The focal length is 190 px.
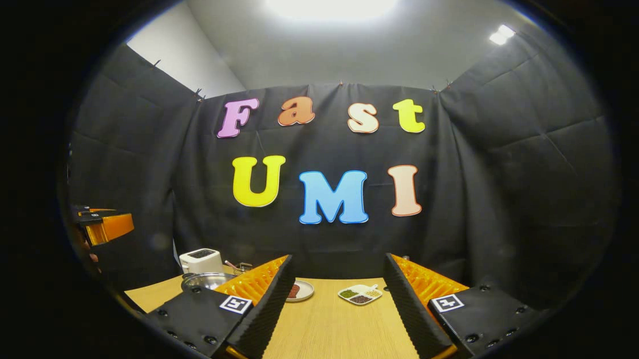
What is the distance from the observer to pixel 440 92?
96.8 cm

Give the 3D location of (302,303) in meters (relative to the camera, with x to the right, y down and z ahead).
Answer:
(-0.087, 0.561, 0.574)

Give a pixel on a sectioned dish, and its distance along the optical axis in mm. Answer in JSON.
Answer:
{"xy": [361, 294], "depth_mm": 618}

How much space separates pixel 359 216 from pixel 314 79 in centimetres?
248.2

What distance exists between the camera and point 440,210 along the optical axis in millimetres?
820

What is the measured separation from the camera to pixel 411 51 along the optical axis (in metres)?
1.571

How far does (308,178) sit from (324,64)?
83.17 inches

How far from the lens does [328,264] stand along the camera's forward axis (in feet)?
2.897

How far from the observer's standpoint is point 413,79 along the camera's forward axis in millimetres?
2088

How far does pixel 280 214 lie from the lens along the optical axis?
0.968m

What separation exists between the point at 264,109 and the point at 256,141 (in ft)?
0.925

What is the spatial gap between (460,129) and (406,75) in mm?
1974

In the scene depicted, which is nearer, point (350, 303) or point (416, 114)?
point (350, 303)

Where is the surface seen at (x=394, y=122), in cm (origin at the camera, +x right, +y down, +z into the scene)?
(45.5, -40.8, 101.7)

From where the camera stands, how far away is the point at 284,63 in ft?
6.677

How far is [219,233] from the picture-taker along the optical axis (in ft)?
3.141

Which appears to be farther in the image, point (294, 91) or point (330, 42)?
point (330, 42)

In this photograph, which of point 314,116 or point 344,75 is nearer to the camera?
point 314,116
